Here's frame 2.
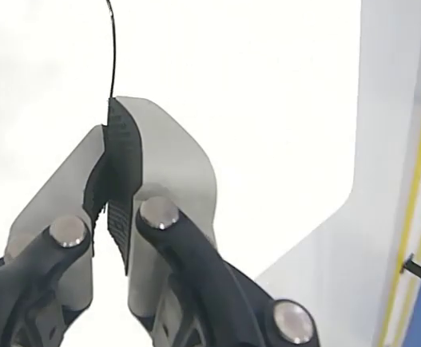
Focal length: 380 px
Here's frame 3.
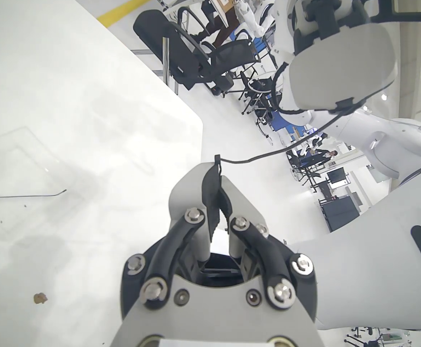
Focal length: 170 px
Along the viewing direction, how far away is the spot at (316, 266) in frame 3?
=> 38.7 cm.
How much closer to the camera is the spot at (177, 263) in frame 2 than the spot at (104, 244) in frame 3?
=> 17.3 cm.
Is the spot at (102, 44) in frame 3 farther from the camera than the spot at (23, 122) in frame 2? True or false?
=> True.
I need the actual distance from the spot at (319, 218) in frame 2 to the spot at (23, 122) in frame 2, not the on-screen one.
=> 44.4 cm.
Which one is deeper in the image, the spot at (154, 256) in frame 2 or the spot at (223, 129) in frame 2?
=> The spot at (223, 129) in frame 2.
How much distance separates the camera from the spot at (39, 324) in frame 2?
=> 7.5 cm.
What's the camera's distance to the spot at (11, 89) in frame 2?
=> 22.4 cm.
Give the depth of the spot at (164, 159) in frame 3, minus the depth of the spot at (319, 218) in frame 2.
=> -15.9 cm.
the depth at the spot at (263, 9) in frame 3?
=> 192.1 cm.
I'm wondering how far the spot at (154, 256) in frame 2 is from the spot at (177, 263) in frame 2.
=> 0.5 cm.
